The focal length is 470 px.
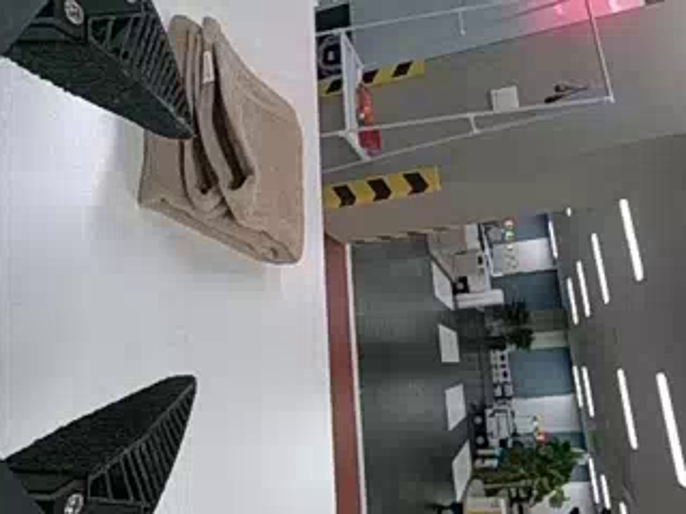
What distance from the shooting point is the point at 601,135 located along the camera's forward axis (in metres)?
1.978

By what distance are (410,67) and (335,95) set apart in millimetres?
428

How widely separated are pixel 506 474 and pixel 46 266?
29.116 ft

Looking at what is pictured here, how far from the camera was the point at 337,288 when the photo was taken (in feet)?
10.098

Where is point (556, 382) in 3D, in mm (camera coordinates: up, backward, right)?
(-3655, -13065, 6213)

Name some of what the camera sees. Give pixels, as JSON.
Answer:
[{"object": "towel", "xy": [269, 159]}]

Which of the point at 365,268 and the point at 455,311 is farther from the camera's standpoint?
the point at 455,311

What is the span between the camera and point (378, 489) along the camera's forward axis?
330.4 centimetres

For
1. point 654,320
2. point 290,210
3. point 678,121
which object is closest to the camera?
point 290,210

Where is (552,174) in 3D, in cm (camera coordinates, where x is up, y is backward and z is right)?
(40.6, -220.4, 102.7)

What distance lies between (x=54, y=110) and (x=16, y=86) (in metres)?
0.024

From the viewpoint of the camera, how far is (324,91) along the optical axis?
8.425ft

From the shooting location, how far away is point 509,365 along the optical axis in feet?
44.618

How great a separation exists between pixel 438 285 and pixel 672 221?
3.421 m

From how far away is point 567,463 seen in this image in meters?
8.055

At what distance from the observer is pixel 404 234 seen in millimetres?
3006

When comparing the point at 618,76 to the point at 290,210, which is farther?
the point at 618,76

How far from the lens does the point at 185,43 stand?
1.245 feet
